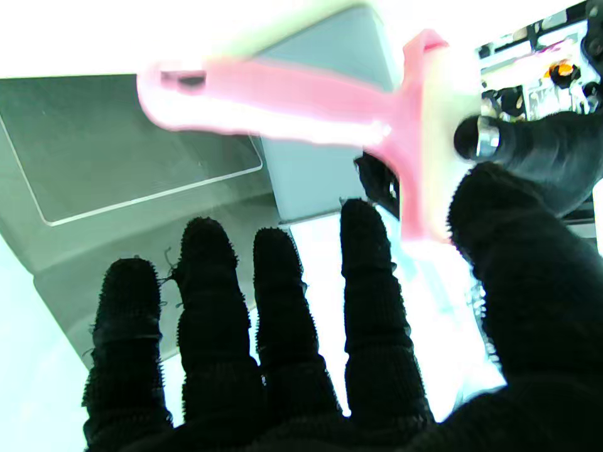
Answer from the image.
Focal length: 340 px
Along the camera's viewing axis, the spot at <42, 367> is 0.387 meters out.
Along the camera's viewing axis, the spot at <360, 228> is 0.116 meters out.
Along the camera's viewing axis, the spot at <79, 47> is 0.338 meters out.
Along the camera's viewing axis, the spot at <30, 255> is 0.402 meters out.
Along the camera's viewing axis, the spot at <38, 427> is 0.375 meters out.
